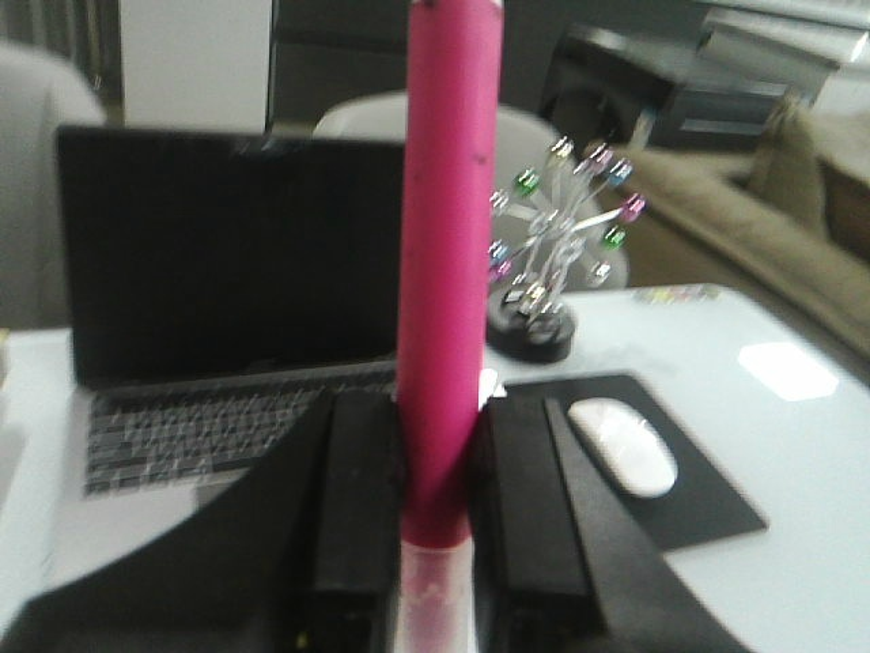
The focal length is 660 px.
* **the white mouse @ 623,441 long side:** 11.0 centimetres
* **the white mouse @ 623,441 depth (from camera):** 58.6 centimetres
